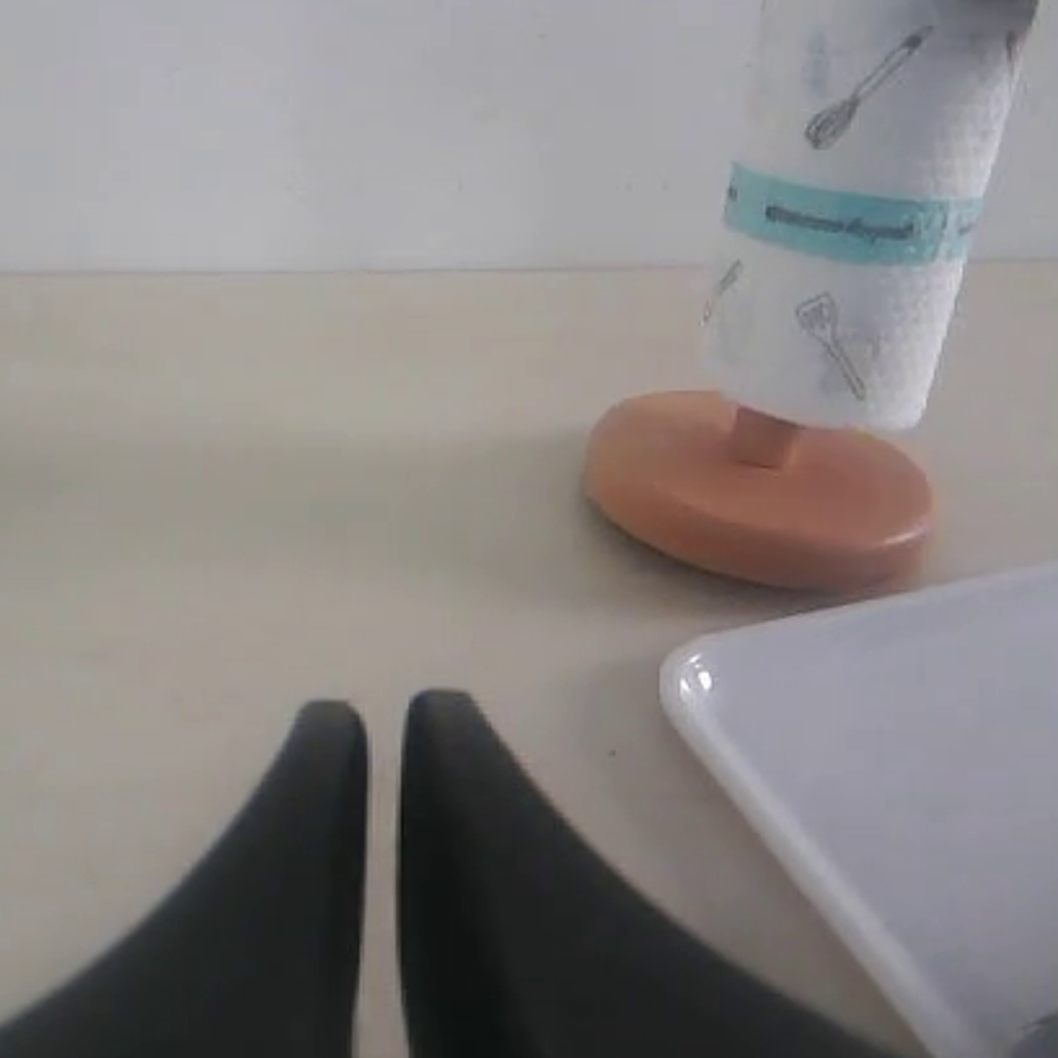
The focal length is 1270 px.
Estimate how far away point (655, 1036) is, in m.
0.06
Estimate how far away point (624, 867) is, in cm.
34.1
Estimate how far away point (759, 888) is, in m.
0.34
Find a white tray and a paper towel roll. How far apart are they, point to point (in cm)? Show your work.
White tray: pixel (971, 764), depth ≈ 37.7 cm
Paper towel roll: pixel (891, 53), depth ≈ 35.0 cm
Gap across the image ≈ 20.2 cm
Depth gap = 37.7 - 35.0 = 2.7 cm
Distance = √(gap across the image² + depth gap²) = √(20.2² + 2.7²) = 20.4 cm
